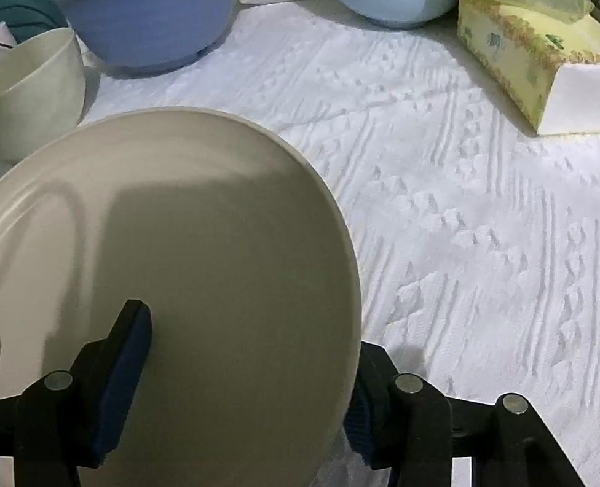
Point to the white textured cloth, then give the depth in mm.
column 484, row 176, 168 mm
